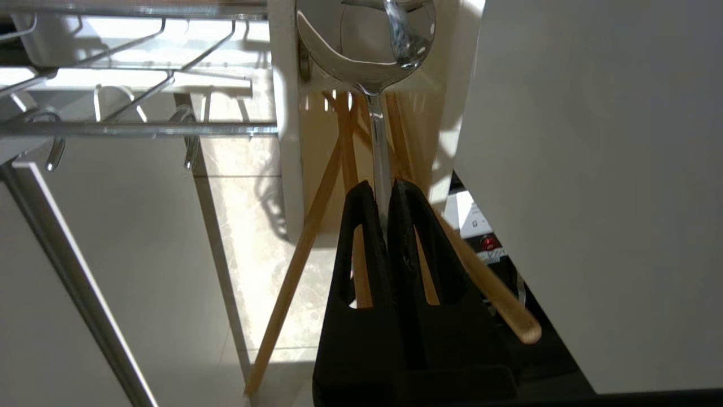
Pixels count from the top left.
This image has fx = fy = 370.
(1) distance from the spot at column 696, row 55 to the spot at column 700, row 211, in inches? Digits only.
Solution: 2.2
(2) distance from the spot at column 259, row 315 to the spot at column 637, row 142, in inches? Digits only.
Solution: 40.0
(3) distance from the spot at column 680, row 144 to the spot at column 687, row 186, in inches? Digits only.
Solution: 0.6
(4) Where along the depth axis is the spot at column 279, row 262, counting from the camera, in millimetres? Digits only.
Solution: 945
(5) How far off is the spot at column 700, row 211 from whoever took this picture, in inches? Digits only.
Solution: 5.4
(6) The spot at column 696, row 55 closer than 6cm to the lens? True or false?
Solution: False
